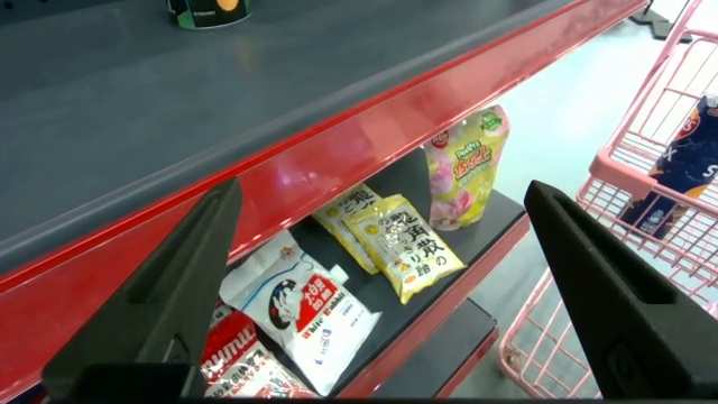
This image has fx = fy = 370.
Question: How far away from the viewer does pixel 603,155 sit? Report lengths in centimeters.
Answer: Approximately 49.8 cm.

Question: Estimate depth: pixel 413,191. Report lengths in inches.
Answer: Depth: 28.6 in.

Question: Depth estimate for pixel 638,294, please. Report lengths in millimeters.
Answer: Somewhere near 86 mm.

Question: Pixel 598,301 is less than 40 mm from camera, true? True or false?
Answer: False.

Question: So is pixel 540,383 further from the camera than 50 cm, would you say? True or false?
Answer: True.

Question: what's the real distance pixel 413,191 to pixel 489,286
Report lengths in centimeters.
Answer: I'd say 55.0 cm.

